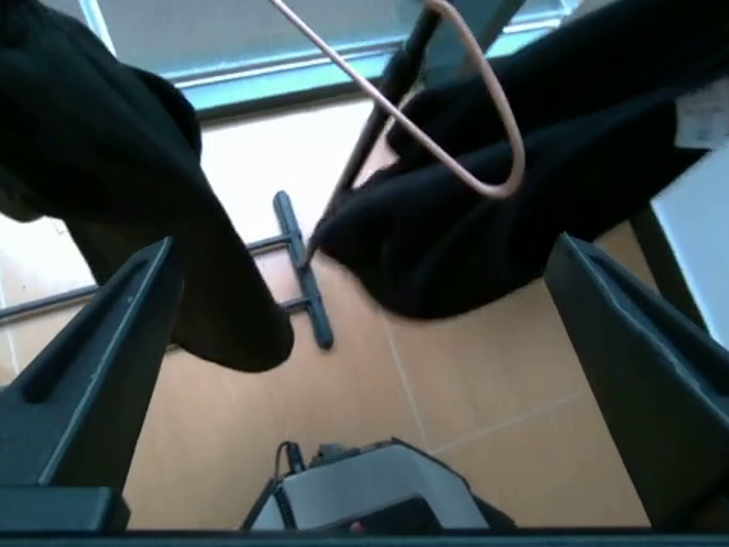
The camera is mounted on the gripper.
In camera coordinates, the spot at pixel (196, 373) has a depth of 1.13 m.
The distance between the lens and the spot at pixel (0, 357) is 1.03 m.
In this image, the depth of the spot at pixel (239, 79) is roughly 1.26 m.
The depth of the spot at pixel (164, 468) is 1.07 m.
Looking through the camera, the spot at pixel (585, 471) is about 1.33 m away.
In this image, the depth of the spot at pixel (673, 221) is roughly 1.44 m.
